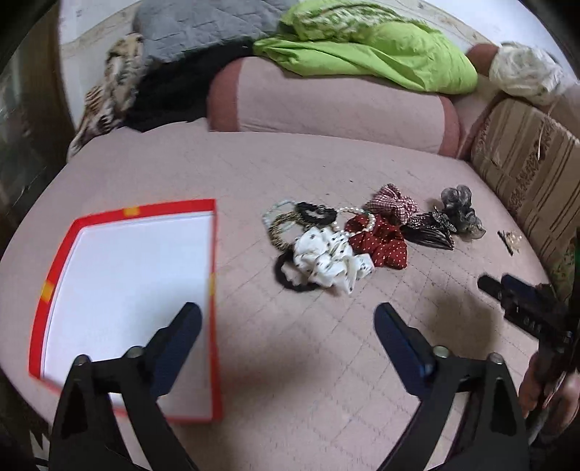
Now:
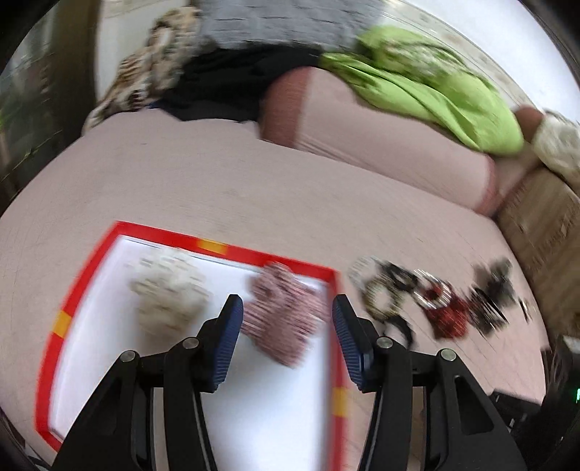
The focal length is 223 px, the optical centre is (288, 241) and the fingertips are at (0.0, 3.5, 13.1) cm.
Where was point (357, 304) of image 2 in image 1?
[264, 240]
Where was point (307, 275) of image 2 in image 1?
[195, 211]
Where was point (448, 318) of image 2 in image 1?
[369, 244]
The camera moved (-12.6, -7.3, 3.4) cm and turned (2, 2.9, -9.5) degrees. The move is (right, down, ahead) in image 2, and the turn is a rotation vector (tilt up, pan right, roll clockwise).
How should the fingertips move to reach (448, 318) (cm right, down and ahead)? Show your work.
In image 1: (369, 244)
Lens distortion: too large to triangulate
Depth: about 22.1 cm
Right of the camera: about 20.6 cm
Down from the camera: about 9.8 cm
Offset = (right, down, depth) - fingertips = (20.6, 9.8, 22.1) - (0.0, 3.5, 13.1) = (20.6, 6.3, 9.0) cm
If I closed now, would that point be between the fingertips? no
